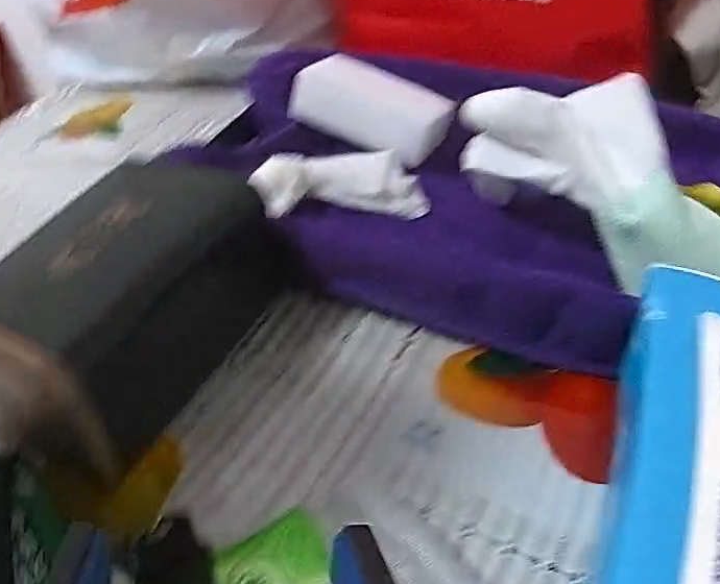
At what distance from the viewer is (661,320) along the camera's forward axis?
7.32 inches

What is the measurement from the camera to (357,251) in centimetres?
25.6

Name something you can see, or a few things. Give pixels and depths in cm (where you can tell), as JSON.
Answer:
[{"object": "purple towel", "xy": [522, 252]}, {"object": "crumpled white cloth", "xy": [344, 185], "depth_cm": 32.3}, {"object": "white glove", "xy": [584, 138], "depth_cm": 25.4}, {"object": "white sponge block", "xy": [370, 106], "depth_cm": 35.0}]

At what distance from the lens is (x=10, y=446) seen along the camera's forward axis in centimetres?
22.4

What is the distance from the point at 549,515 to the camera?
20.2 cm

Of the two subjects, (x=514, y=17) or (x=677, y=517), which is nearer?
(x=677, y=517)

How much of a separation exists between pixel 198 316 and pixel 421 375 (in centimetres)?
8.8

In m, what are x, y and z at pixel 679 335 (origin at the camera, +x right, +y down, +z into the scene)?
(0.099, 0.010, 0.180)

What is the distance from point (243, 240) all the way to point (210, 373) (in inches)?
2.16

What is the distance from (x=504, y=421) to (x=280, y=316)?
0.350 feet

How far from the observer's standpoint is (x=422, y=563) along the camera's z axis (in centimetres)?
18.8

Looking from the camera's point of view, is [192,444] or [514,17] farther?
[514,17]

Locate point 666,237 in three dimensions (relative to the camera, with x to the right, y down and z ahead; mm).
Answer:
(121, -24, 233)

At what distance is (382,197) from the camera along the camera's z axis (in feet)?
1.056

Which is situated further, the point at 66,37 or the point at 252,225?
the point at 66,37

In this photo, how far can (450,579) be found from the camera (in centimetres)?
18.4

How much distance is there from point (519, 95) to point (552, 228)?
7.5 cm

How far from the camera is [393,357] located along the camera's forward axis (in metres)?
0.258
